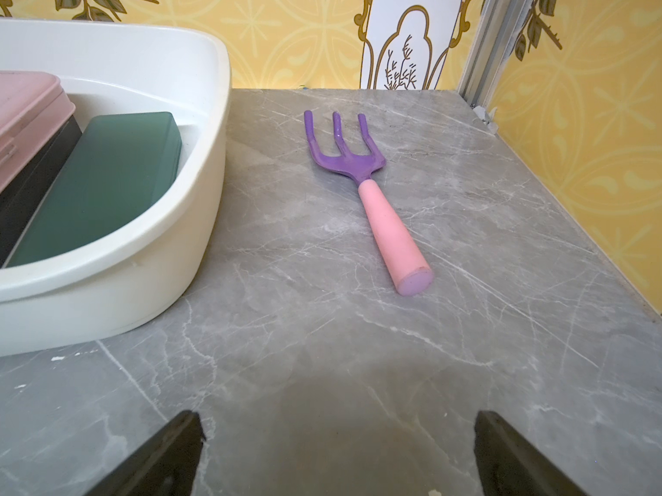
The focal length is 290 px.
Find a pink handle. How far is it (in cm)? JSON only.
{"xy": [409, 270], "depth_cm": 19.1}
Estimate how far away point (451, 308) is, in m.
0.203
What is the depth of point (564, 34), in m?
0.333
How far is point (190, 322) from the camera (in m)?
0.183
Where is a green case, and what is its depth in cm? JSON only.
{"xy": [117, 174], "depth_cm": 21.7}
